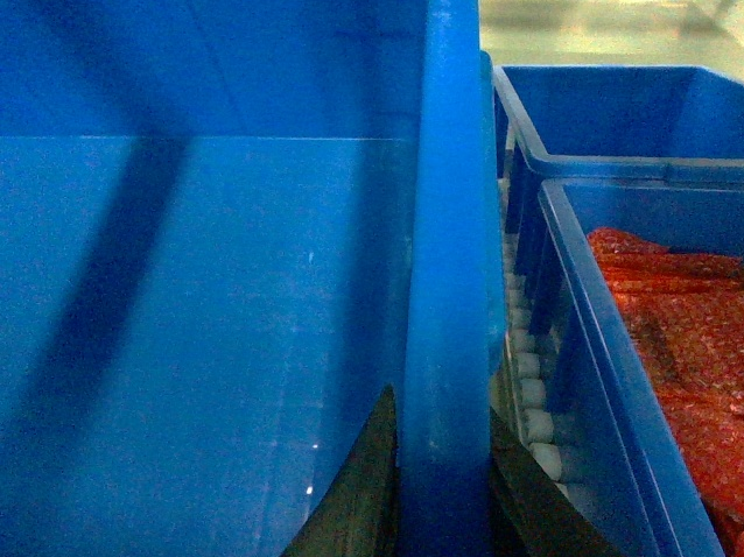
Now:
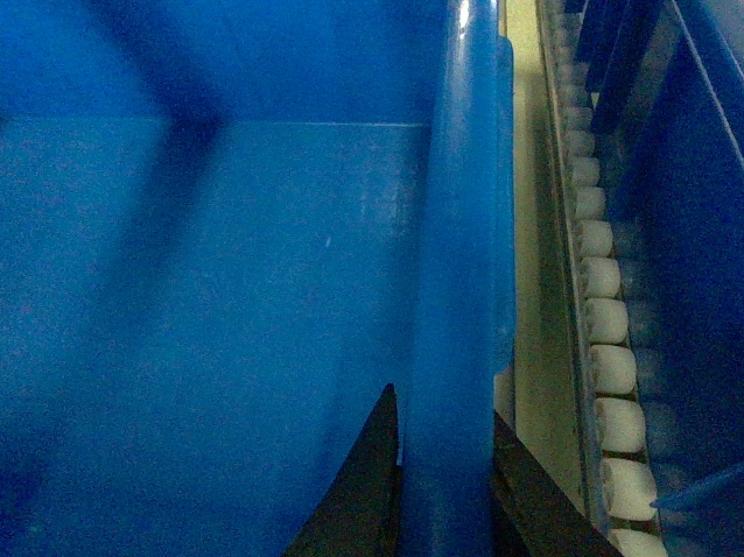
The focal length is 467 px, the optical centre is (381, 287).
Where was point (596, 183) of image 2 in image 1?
[537, 380]
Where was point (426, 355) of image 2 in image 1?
on the gripper
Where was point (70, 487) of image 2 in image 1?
out of view
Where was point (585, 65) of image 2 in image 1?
[521, 280]
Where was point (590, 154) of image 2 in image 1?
[531, 354]
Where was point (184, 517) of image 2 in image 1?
out of view
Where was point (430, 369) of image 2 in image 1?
on the gripper
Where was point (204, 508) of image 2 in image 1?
out of view
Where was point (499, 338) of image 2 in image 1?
on the gripper
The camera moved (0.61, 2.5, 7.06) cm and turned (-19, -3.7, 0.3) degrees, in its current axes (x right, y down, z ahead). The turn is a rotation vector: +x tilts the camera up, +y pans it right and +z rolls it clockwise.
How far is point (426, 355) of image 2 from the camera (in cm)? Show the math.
Match in image 1: it moves with the camera, so can't triangulate
Depth by eye ≈ 8.8 cm
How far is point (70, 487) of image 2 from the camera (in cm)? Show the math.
Match in image 1: out of view, so can't triangulate
Depth by eye ≈ 22.9 cm
